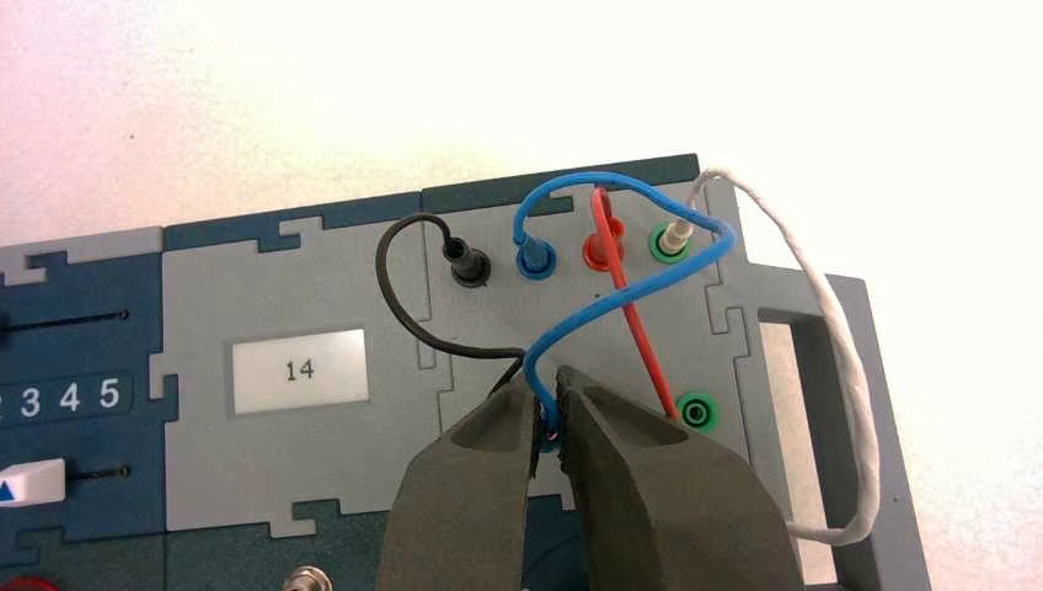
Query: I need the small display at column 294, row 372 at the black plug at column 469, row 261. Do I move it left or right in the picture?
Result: Right.
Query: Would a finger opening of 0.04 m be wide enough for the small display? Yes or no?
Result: Yes.
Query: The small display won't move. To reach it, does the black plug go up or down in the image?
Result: Down.
